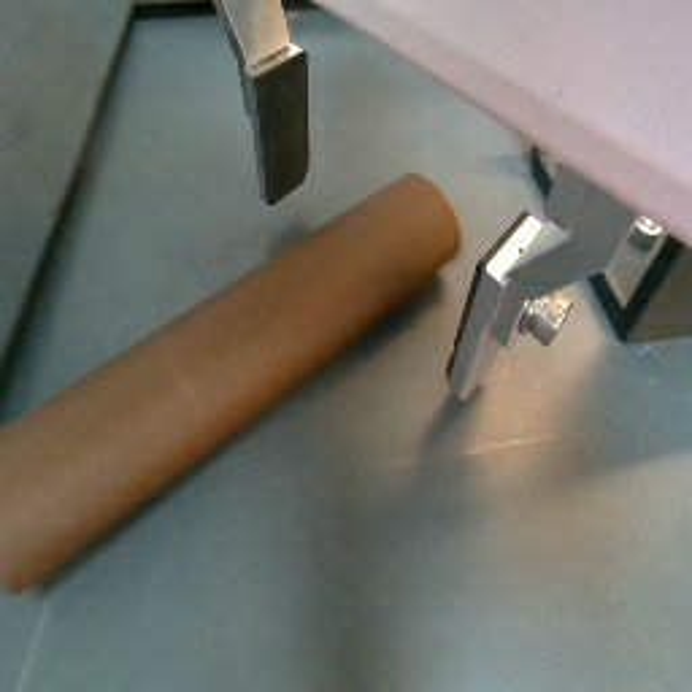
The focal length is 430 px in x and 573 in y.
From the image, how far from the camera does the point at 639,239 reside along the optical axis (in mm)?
159

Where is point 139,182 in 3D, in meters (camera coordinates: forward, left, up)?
(0.190, 0.090, 0.057)

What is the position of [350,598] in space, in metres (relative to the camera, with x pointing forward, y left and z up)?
(0.108, -0.003, -0.048)

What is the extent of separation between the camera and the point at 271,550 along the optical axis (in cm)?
11.4

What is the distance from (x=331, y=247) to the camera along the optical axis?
134mm

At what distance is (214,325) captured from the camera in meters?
0.119

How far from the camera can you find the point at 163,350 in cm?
11.6

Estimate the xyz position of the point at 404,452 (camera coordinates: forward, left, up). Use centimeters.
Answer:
(12.8, -2.0, -2.3)

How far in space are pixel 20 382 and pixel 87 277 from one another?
38 millimetres

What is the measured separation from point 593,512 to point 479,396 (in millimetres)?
40

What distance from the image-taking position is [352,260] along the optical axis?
0.435ft

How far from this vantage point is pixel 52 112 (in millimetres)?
185

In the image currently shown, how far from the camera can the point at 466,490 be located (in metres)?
0.122

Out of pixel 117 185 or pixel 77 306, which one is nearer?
pixel 77 306

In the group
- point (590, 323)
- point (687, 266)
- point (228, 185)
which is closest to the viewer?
point (687, 266)

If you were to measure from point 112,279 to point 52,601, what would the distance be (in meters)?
0.088

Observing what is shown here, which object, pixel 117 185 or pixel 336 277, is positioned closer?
pixel 336 277

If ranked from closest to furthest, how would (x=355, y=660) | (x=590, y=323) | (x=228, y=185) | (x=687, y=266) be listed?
1. (x=355, y=660)
2. (x=687, y=266)
3. (x=590, y=323)
4. (x=228, y=185)

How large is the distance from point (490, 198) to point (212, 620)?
0.163 meters

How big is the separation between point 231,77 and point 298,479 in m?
0.190

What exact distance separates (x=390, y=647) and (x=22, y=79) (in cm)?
21.7

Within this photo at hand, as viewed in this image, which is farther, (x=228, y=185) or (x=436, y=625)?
(x=228, y=185)

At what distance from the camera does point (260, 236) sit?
17.3cm
